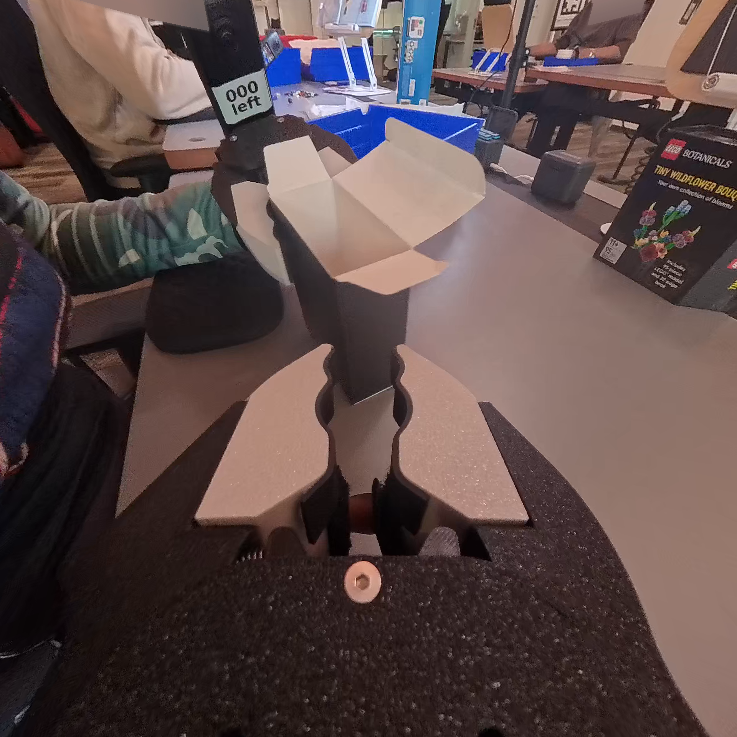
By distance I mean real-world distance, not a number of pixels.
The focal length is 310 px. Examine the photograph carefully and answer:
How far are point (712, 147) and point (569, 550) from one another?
41.8 cm

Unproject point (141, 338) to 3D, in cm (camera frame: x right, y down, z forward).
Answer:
(-27.1, -3.6, 37.0)

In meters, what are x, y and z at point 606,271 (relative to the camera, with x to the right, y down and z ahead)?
(0.291, -0.118, 0.377)

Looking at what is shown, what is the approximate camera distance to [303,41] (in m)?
1.32

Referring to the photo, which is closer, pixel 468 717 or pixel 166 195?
pixel 468 717

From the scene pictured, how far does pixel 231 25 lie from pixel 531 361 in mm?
316

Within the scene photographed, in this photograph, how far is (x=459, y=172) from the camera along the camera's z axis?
0.16m

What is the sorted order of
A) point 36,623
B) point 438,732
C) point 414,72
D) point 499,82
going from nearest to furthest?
point 438,732 → point 36,623 → point 414,72 → point 499,82

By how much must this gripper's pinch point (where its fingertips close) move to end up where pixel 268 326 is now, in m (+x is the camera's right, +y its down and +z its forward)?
(-0.093, -0.032, 0.149)

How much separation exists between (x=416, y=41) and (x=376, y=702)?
3.207 ft

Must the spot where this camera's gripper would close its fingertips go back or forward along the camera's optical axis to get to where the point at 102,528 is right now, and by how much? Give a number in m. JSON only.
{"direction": "forward", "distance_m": 0.057}

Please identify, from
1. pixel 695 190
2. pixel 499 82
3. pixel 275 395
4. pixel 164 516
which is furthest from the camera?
pixel 499 82

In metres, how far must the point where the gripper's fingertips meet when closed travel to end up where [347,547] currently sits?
0.12

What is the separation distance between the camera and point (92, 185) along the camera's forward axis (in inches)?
32.61

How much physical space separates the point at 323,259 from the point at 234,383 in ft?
0.41

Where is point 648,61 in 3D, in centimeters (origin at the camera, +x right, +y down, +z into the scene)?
(218.2, -238.8, 240.6)

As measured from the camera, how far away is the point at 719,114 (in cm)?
115.6

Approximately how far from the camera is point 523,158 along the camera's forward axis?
0.69 meters

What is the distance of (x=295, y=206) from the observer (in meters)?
0.21

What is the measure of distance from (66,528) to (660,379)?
0.45m

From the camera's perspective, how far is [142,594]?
5.2 cm

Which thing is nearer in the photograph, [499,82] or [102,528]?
[102,528]

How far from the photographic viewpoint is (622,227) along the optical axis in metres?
0.36

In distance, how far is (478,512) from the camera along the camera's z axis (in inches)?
2.55

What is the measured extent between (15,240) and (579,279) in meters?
0.50

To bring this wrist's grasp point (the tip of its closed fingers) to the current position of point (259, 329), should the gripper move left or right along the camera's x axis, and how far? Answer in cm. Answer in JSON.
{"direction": "left", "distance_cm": 10.0}

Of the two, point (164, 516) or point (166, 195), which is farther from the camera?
point (166, 195)
